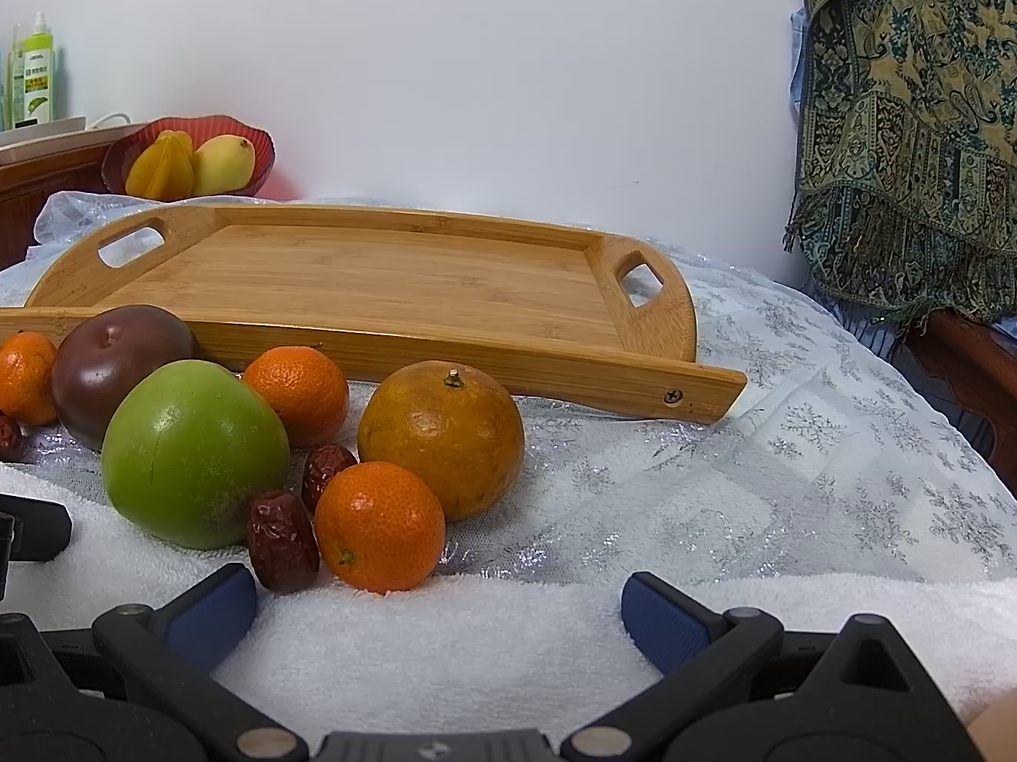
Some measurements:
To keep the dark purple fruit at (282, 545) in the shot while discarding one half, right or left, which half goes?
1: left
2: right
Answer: 2: right
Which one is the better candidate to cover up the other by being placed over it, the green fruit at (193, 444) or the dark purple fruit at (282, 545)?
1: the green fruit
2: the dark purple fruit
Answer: 1: the green fruit
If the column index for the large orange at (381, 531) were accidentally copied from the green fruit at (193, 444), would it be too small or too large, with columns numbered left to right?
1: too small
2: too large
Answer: 1: too small
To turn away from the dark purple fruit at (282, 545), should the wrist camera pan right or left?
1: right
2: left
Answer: 1: right
